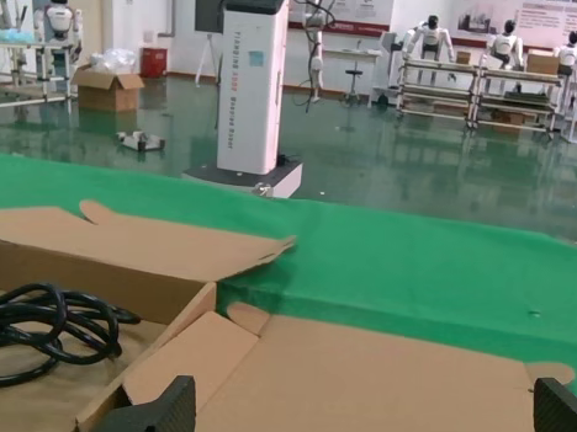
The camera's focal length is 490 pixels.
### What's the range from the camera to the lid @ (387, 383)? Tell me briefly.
Around 39.0 cm.

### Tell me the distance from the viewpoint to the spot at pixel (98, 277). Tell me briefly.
47.2 cm from the camera.

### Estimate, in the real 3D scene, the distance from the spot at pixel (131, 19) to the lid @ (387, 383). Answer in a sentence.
They're about 718.8 cm apart.

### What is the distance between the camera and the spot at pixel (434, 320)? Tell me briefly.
Somewhere near 49.2 cm.

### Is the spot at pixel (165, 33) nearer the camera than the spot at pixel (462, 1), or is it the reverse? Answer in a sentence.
The spot at pixel (462, 1) is in front.

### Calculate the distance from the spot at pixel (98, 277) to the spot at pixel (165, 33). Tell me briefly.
Straight line: 737.3 cm.

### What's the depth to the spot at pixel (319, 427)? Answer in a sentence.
It's roughly 33.1 cm from the lens.

